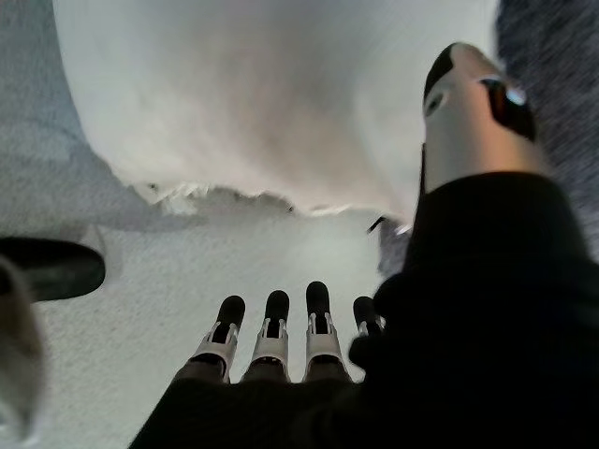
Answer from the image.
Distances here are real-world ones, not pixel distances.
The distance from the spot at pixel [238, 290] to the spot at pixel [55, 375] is 21 cm.
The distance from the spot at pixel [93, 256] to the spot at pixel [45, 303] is 6 cm.
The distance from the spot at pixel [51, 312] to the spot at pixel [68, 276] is 4 cm.
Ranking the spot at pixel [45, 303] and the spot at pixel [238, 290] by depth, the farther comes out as the spot at pixel [238, 290].
